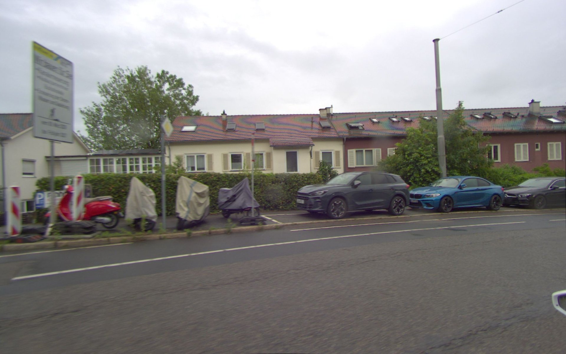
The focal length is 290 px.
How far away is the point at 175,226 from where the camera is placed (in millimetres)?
7752

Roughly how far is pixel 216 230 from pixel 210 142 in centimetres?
1663

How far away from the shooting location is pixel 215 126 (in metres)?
25.5

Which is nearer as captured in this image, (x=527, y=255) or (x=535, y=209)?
(x=527, y=255)

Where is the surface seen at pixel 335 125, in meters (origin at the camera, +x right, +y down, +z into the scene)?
(4.50, -4.61, 25.86)

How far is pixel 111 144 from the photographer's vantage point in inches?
1202

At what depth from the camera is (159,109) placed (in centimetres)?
2922

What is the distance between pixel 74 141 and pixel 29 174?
19.2 metres

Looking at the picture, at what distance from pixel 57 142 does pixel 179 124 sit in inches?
759

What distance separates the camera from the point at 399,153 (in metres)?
17.5

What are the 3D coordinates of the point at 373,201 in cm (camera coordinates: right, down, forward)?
(317, 76, 1035)

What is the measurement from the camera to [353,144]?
24.5m

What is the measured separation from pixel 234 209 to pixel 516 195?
13.0m

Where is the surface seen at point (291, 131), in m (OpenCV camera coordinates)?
(0.51, -3.86, 24.64)

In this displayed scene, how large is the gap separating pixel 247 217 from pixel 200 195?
154 cm

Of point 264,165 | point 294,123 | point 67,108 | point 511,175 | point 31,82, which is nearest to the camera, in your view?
point 31,82

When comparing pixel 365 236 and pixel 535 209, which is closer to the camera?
pixel 365 236

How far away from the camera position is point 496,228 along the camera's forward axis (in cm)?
836

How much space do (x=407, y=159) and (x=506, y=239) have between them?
33.1 ft

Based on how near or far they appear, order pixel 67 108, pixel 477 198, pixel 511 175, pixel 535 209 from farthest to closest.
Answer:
pixel 511 175
pixel 535 209
pixel 477 198
pixel 67 108

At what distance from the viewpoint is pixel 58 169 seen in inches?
885

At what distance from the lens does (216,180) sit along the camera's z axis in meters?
11.5

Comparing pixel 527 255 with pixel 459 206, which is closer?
pixel 527 255
